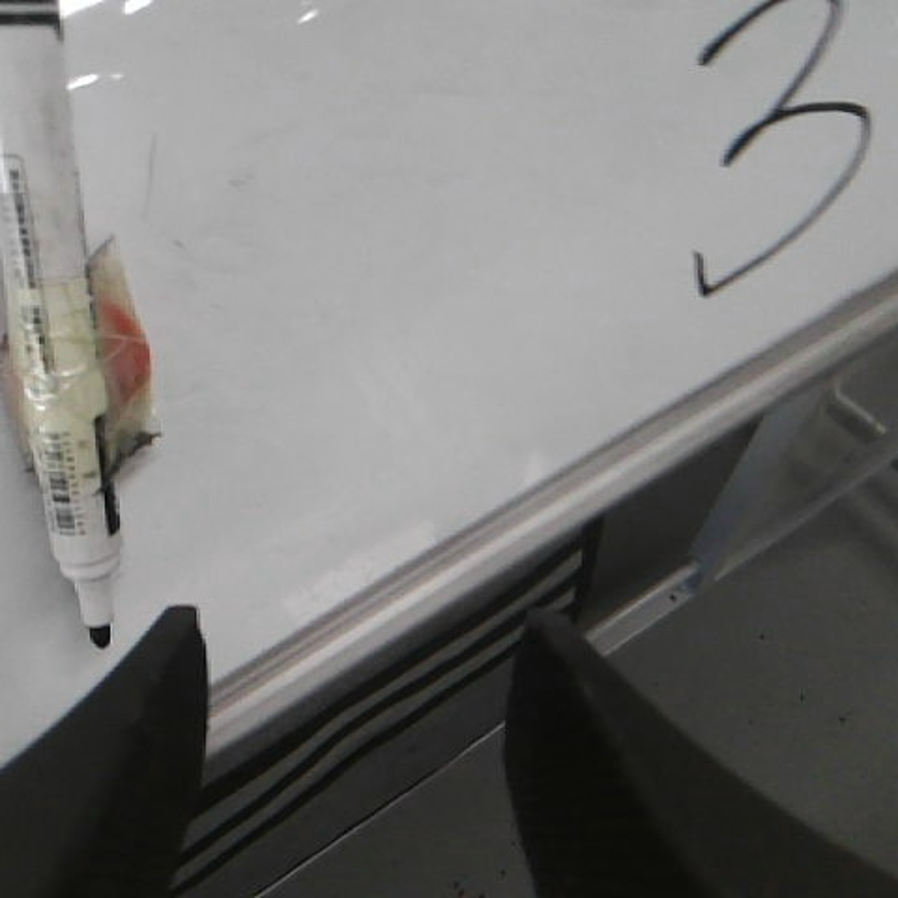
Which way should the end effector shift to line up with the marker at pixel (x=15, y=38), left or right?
Left.

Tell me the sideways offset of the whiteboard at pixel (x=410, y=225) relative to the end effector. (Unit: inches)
0.6 in right.

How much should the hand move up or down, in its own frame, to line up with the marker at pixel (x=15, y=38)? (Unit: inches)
3.0 in up.

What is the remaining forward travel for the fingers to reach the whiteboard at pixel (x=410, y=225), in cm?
13.0 cm.

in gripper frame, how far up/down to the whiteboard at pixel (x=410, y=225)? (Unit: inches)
1.4 in up.

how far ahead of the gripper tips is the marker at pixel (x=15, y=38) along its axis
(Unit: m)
0.072 m.

